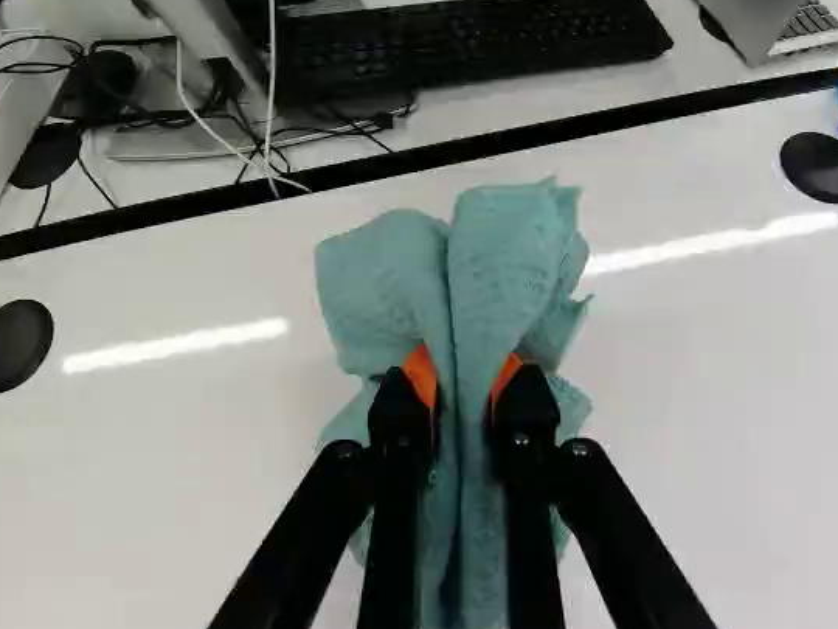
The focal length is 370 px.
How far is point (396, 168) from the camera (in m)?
0.401
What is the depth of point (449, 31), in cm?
41.3
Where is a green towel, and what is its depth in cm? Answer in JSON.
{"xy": [477, 289], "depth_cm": 12.8}
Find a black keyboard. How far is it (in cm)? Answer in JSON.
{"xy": [402, 48], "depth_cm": 40.5}
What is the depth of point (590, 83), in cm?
42.3
